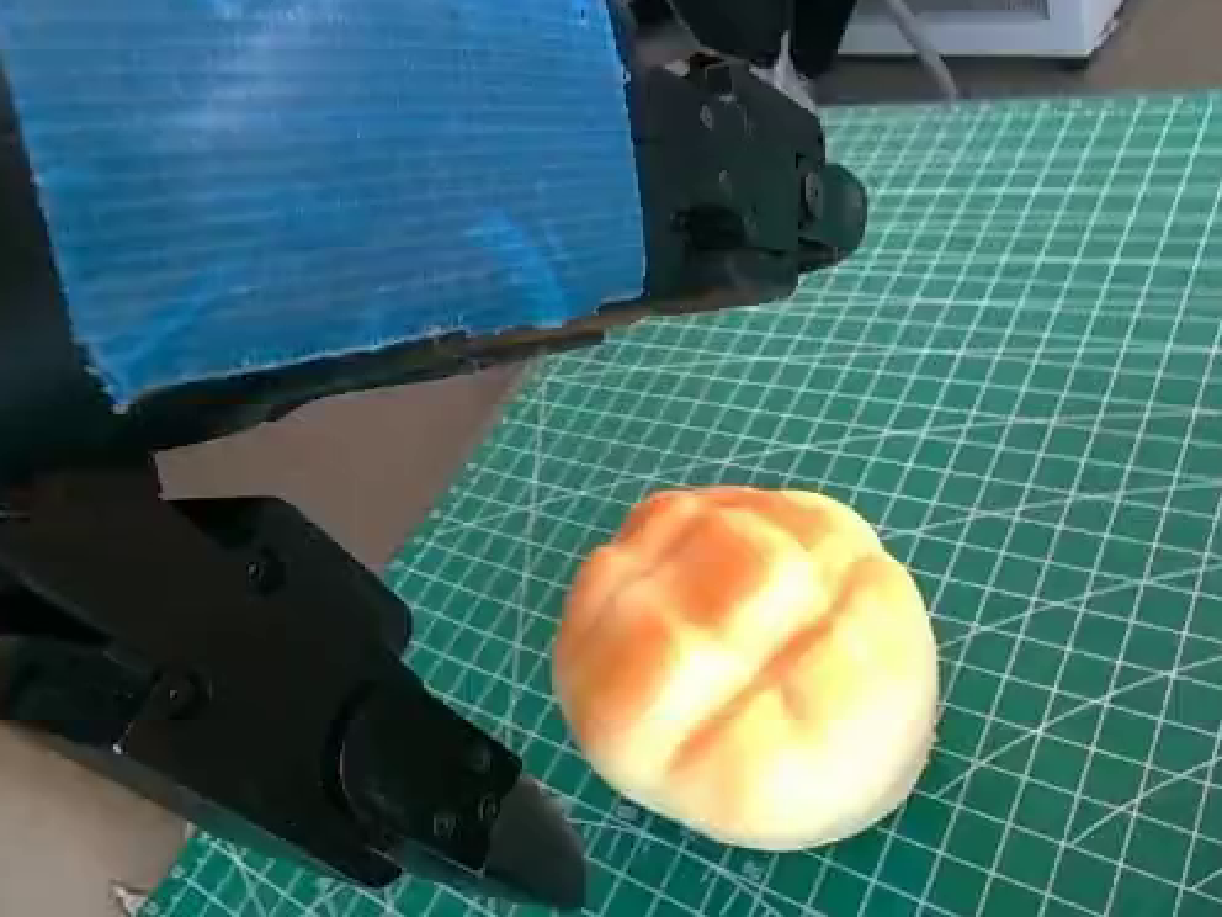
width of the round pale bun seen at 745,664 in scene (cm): 7
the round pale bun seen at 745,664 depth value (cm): 17
